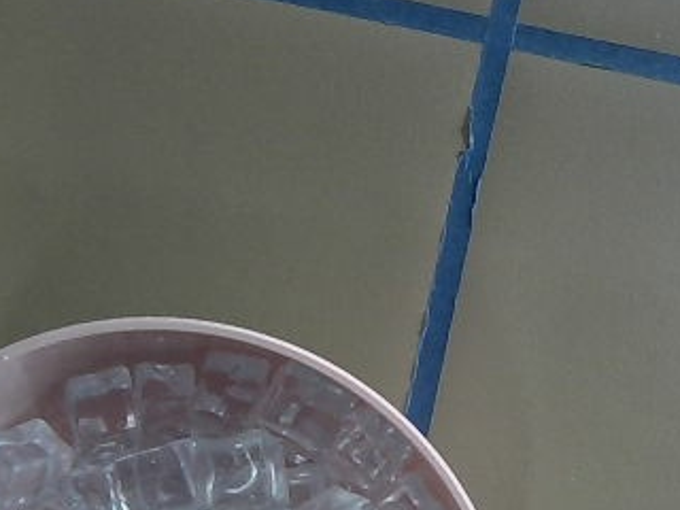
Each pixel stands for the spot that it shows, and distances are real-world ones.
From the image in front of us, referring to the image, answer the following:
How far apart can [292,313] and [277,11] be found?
111 millimetres

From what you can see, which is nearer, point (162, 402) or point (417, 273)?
point (162, 402)

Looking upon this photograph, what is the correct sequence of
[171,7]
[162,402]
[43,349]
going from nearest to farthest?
1. [43,349]
2. [162,402]
3. [171,7]

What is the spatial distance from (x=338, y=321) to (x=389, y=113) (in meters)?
0.079

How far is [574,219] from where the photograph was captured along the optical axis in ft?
1.173

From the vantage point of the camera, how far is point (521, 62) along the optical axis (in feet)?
1.183

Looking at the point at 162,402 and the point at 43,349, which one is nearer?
the point at 43,349

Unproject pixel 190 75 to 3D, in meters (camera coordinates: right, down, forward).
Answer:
(-0.054, -0.066, 0.376)

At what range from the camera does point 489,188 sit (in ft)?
1.187

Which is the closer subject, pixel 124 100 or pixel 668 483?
pixel 668 483

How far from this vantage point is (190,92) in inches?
14.79

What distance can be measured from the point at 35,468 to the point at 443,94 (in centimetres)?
19.0

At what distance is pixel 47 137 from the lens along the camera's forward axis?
1.254 ft

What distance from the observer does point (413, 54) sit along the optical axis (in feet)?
1.199

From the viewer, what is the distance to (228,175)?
1.226ft

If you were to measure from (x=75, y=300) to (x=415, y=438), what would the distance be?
168 millimetres

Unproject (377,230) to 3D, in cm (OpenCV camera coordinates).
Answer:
(1.4, -0.9, 36.7)

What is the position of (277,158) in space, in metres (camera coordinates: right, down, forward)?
(-0.023, -0.036, 0.371)

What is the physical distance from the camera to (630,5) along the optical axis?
1.166ft

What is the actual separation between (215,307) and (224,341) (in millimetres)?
87

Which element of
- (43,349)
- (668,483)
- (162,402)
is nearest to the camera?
(43,349)

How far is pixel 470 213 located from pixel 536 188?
1.03 inches

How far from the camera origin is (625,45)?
1.167 ft
